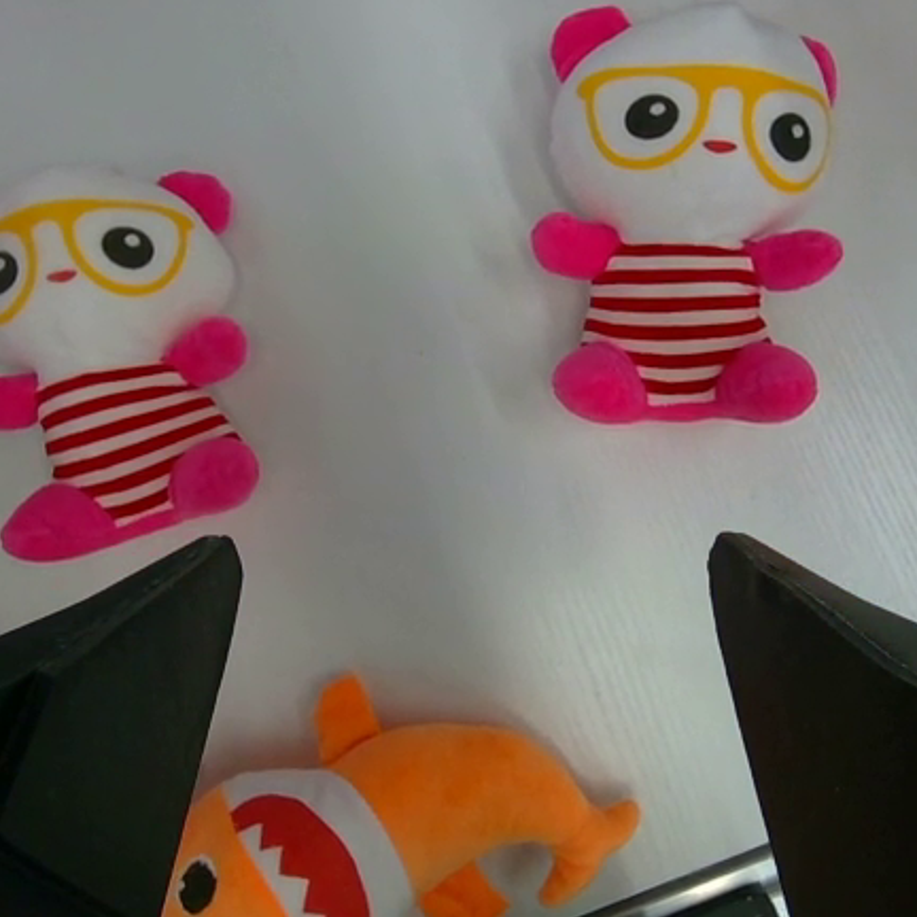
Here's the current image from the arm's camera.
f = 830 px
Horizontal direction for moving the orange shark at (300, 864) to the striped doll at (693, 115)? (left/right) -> right
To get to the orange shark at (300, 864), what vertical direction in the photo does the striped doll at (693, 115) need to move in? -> down
